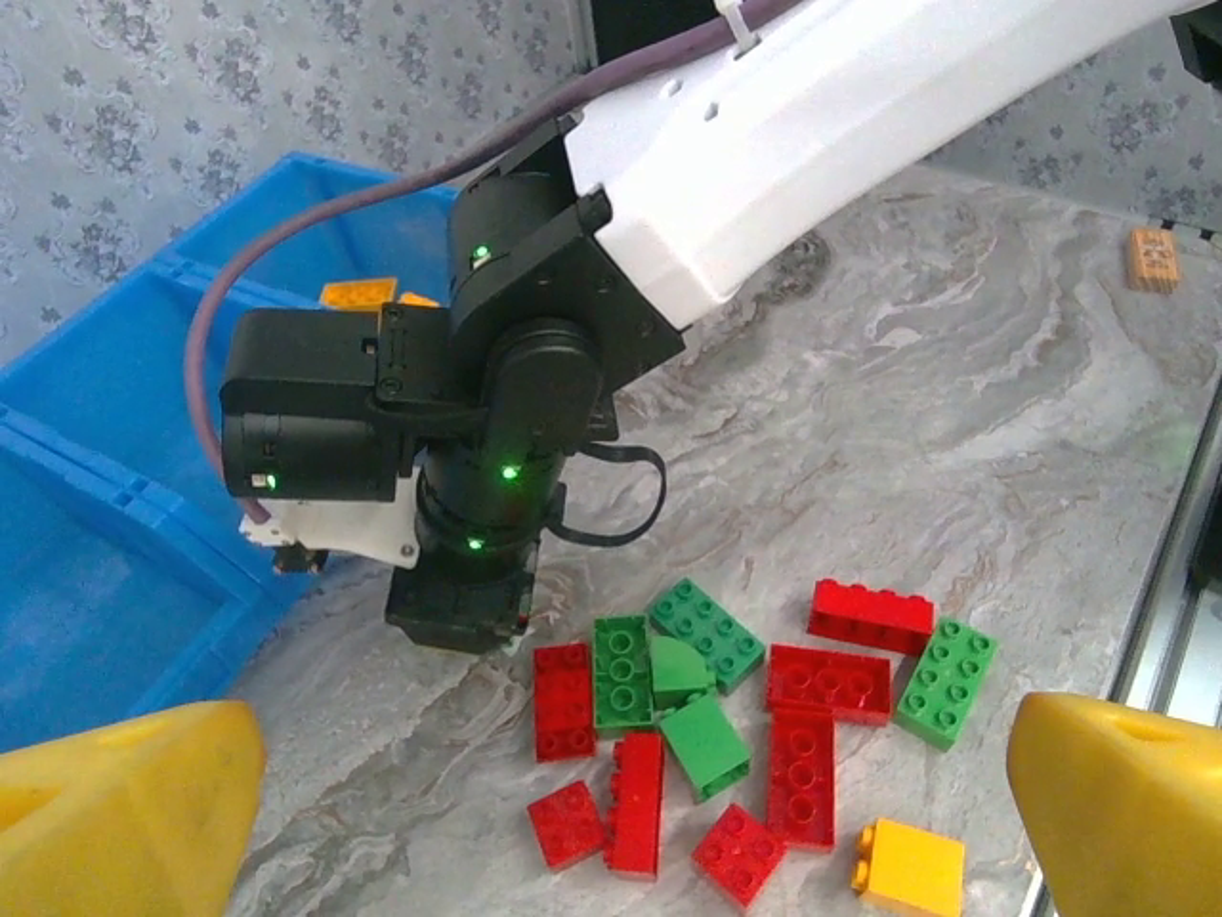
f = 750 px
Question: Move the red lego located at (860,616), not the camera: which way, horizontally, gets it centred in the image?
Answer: left

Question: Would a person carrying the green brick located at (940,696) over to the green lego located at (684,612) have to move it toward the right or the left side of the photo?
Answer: left

